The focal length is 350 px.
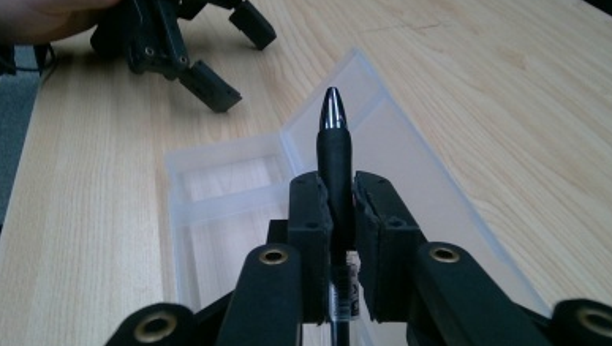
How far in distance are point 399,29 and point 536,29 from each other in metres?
0.156

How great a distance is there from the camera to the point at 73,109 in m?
0.256

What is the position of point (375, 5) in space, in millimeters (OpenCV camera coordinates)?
(79, -190, 388)

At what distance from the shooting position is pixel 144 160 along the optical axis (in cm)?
22.8

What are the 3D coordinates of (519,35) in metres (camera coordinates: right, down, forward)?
(0.227, -0.146, 0.362)

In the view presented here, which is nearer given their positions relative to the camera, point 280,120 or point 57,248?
point 57,248

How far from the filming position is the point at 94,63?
294 millimetres

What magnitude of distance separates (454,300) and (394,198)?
0.034m

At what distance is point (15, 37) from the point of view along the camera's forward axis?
26.0 centimetres

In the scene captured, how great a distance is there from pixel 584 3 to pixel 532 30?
0.121 meters

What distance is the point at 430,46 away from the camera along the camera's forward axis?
13.30 inches

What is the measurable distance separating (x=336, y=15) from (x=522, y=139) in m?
0.226

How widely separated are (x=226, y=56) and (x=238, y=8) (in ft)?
0.135

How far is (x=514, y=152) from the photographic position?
24.9cm

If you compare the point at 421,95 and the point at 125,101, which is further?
the point at 421,95

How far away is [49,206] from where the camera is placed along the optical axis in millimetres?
202

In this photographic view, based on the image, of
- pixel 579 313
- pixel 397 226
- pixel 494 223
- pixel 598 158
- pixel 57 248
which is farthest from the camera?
pixel 598 158

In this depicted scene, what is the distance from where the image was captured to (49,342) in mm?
157

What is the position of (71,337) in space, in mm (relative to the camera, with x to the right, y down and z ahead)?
(-109, 76, 158)

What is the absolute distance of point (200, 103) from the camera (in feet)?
0.876

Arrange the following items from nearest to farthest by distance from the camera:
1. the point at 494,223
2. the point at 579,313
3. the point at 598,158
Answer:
1. the point at 579,313
2. the point at 494,223
3. the point at 598,158

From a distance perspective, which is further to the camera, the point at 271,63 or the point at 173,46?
the point at 271,63

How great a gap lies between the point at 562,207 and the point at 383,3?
0.945 ft
